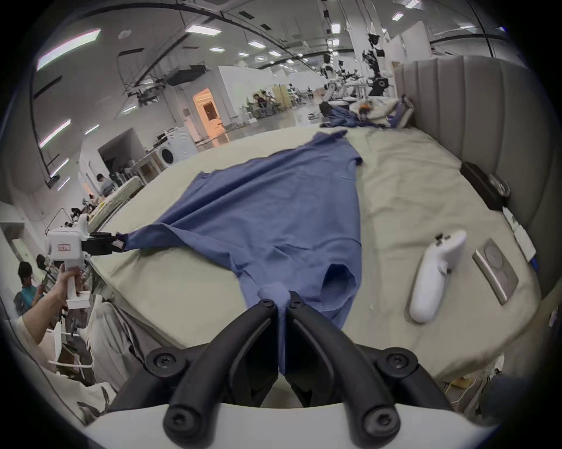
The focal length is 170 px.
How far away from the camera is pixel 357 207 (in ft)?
0.817

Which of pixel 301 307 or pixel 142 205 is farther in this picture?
pixel 142 205

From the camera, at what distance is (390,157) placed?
1.204 ft

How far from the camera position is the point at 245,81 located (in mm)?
5053

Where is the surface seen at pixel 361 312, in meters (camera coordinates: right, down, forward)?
(0.088, 0.097, 0.153)

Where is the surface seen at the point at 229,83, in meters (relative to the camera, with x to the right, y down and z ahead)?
(-2.029, -5.657, 4.852)

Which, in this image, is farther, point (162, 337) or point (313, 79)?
point (313, 79)

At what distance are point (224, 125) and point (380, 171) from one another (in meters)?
7.499

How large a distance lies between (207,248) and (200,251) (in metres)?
0.016

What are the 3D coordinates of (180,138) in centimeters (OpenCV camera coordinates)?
(-191.6, -165.4, 251.9)

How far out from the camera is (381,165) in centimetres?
35.0

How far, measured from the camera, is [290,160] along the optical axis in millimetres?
475

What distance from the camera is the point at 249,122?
216.49 inches

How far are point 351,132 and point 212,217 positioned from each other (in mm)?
637

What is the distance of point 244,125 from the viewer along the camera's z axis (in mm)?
5526

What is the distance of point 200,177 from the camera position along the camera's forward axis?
1.983 ft

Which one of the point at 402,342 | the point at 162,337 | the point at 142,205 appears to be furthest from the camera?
the point at 142,205

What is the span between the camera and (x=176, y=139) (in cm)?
243.8

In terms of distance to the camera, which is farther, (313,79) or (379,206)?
(313,79)

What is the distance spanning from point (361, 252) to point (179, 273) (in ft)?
0.990

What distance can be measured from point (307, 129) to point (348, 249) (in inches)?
31.93

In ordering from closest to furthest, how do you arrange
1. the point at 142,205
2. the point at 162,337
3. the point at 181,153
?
1. the point at 162,337
2. the point at 142,205
3. the point at 181,153

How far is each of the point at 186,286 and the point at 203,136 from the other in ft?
26.246
